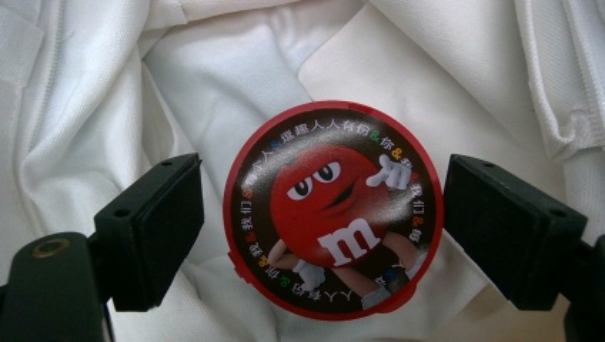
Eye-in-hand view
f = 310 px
Prompt: Is the point at 441,301 nearer the camera than the point at 226,213, or is it the reverse? Tell me briefly.
Response: The point at 226,213, it seems.

Prompt: Distance of the point at 320,101 from the lens in millimeters? Tell me briefly.
Response: Depth: 92 mm.

Prompt: Estimate the distance that separates the point at 226,213 and the point at 441,301. Measure in millimeters. Tell me briefly.
Response: Looks like 108 mm.

Prompt: Tell me the distance from the camera to the point at 473,271. Measure in millimeters. Tell me briefly.
Response: Estimated at 128 mm.

Prompt: Checking: how far is the point at 431,268 from my camera right now in millimeters? Answer in a sentence.
Response: It's about 149 mm away.

Prompt: So how far is the point at 210,166 from the point at 321,235 in millimeters? Tell me briefly.
Response: Looks like 108 mm.

